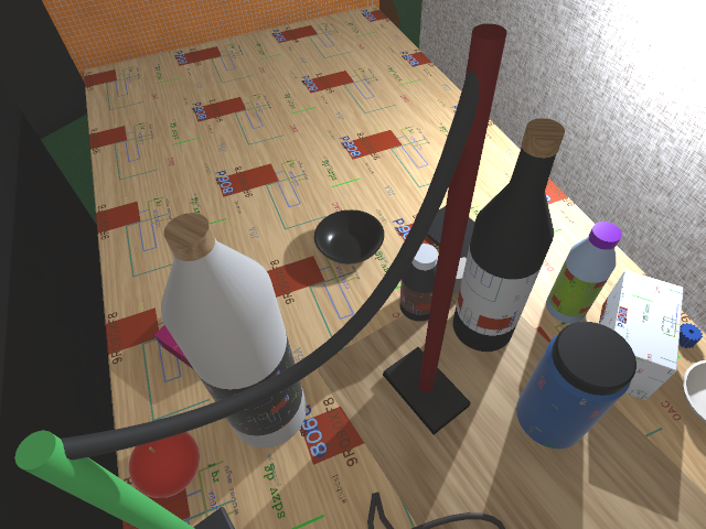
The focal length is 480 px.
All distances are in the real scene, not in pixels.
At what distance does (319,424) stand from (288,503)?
87 millimetres

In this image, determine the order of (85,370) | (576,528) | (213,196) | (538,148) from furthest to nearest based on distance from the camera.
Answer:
1. (85,370)
2. (213,196)
3. (576,528)
4. (538,148)

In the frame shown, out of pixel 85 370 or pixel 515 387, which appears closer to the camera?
pixel 515 387

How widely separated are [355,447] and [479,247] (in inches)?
10.14

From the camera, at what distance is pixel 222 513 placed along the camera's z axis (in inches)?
19.03

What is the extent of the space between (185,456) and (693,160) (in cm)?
77.9

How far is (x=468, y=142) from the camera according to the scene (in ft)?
0.93

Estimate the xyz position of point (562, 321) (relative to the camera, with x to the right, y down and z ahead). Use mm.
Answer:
(270, 73, 622)

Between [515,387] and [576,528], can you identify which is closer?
[576,528]

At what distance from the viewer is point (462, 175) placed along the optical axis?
301mm

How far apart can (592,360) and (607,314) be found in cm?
19.4

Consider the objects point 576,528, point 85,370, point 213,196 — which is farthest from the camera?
point 85,370

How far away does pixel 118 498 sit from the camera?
0.950 ft

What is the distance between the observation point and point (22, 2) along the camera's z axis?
74.79 inches

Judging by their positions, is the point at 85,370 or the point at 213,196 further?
the point at 85,370

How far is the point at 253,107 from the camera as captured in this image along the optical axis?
3.139 feet

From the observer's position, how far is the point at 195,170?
2.766 ft

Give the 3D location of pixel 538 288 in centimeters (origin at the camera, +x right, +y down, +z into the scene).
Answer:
(25.3, 3.2, 65.7)

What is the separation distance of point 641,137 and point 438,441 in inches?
23.39

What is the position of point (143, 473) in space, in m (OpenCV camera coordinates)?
(-0.203, 0.203, 0.469)

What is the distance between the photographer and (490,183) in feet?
2.60

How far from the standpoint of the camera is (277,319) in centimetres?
40.3

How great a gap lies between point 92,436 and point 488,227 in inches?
14.20
